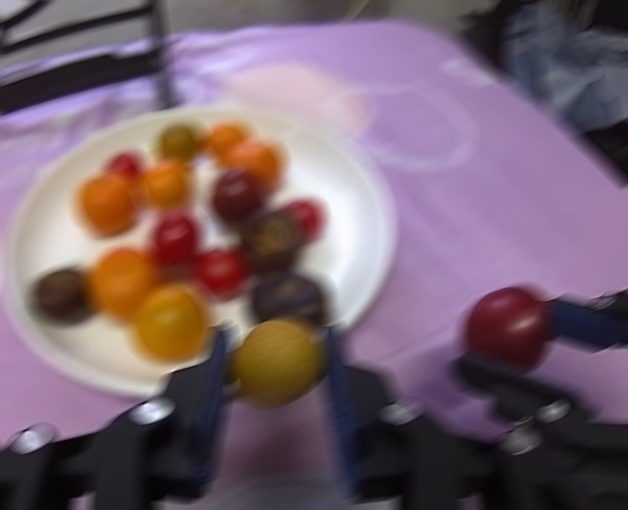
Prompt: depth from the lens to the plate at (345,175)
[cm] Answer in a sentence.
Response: Seen from the camera, the plate at (345,175) lies at a depth of 28.9 centimeters.

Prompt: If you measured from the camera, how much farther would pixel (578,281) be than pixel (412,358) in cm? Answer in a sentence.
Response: Seen from the camera, pixel (578,281) lies further off than pixel (412,358) by about 4.1 centimeters.

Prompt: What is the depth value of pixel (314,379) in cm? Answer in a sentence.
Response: Relative to the camera, pixel (314,379) sits at a depth of 11.0 centimeters.

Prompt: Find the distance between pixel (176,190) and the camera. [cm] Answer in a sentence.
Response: Measured from the camera, pixel (176,190) is 25.2 centimeters away.

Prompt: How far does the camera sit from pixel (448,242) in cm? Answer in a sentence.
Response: From the lens, pixel (448,242) is about 28.2 centimeters away.

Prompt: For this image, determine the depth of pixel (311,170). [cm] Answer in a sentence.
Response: From the viewpoint of this photo, pixel (311,170) is 30.6 centimeters away.

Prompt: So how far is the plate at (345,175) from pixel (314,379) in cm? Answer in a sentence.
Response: The plate at (345,175) and pixel (314,379) are 20.3 centimeters apart.

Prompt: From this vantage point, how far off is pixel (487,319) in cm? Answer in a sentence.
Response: From the viewpoint of this photo, pixel (487,319) is 14.1 centimeters away.

